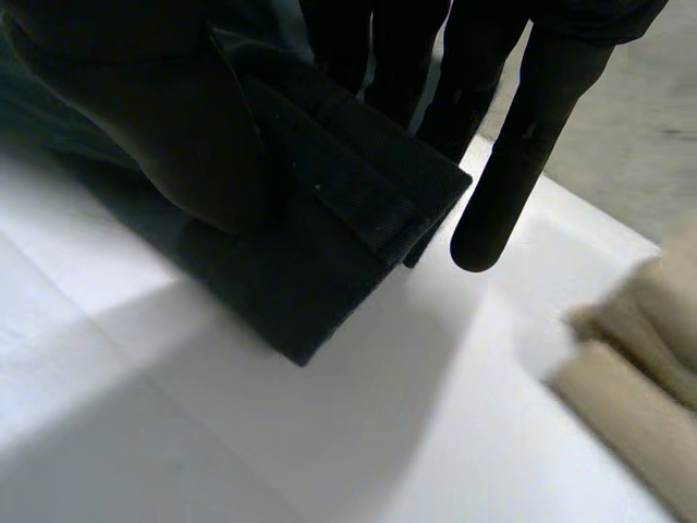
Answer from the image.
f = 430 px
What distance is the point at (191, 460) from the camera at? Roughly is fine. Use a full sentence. The distance between the lens and the point at (191, 460) is 93 millimetres.
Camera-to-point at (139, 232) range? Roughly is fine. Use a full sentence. Seen from the camera, the point at (139, 232) lies at a depth of 134 millimetres.
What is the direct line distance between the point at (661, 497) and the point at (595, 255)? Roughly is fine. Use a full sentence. Between the point at (661, 497) and the point at (595, 255), the distance is 239 millimetres.
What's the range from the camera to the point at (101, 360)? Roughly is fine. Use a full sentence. From where the picture was taken, the point at (101, 360) is about 102 millimetres away.
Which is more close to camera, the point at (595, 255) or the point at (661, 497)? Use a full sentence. Comparing the point at (595, 255) with the point at (661, 497), the nearer to the camera is the point at (661, 497).
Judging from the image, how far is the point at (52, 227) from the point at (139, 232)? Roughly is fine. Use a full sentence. The real-world distance between the point at (52, 227) and the point at (139, 232) is approximately 23 millimetres.
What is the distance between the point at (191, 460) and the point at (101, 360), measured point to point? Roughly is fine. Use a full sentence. The vector from the point at (191, 460) to the point at (101, 360) has a length of 33 millimetres.
